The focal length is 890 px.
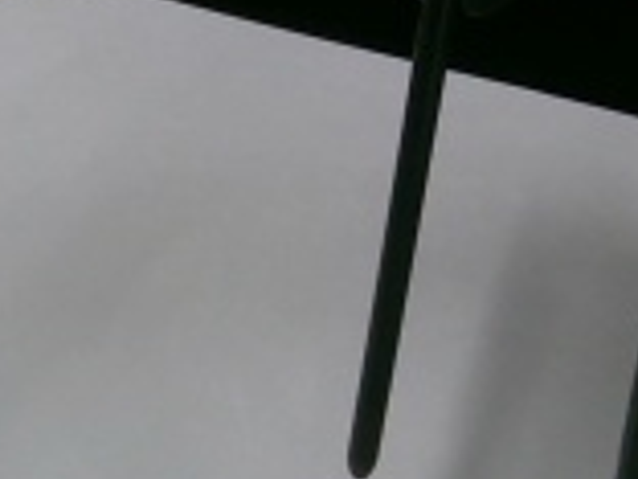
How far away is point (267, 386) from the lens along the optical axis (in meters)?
0.30

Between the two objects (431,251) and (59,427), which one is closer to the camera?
(59,427)

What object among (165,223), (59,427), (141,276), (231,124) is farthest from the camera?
(231,124)

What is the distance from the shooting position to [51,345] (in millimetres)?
295

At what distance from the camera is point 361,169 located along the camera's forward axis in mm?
454

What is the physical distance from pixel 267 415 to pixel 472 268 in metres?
0.14

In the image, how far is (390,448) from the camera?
0.29 metres

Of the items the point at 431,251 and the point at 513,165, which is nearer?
the point at 431,251

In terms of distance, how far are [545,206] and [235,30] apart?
244 mm

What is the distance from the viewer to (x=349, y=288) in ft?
1.19

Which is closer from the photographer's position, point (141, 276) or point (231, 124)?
point (141, 276)

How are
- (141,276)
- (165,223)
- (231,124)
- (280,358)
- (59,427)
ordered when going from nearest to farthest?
(59,427) → (280,358) → (141,276) → (165,223) → (231,124)

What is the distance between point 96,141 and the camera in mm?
431

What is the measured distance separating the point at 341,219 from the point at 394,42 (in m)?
0.71

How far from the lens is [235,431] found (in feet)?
0.92

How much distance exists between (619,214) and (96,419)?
29.0 centimetres

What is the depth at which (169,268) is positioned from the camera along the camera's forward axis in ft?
1.15

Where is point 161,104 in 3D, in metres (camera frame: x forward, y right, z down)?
(0.481, -0.086, -0.073)

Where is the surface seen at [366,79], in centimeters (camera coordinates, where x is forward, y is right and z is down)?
(55.6, 2.5, -9.4)

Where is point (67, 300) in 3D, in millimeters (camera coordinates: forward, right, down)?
(319, -93, 23)

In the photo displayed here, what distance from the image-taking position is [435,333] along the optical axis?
0.35 metres

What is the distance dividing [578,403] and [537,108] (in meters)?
0.27

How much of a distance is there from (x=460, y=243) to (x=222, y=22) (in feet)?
0.90
